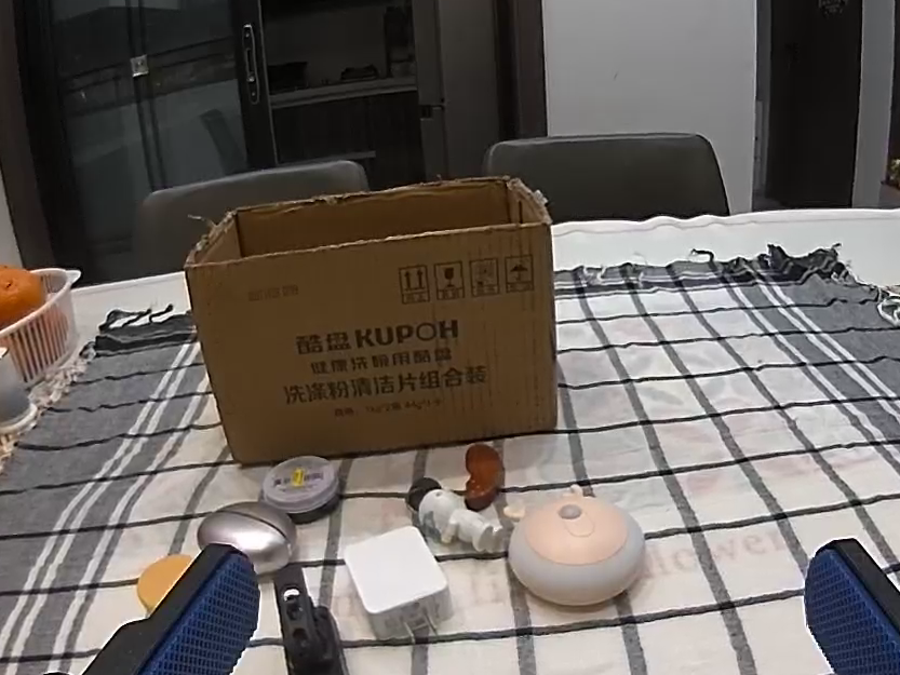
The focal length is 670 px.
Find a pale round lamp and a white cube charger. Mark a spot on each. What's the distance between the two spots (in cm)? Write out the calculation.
Pale round lamp: at (576, 550), depth ~ 31.9 cm
White cube charger: at (398, 582), depth ~ 31.3 cm
Gap in the image plane ~ 9.0 cm
Depth gap = 31.9 - 31.3 = 0.6 cm
Distance = sqrt(gap in the image plane**2 + depth gap**2) = sqrt(9.0**2 + 0.6**2) = 9.0 cm
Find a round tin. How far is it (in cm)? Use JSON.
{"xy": [300, 483], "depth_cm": 39.2}
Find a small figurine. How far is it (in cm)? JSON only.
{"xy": [452, 517], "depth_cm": 35.8}
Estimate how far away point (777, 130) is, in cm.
364.3
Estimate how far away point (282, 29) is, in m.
3.318
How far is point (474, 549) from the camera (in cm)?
36.4
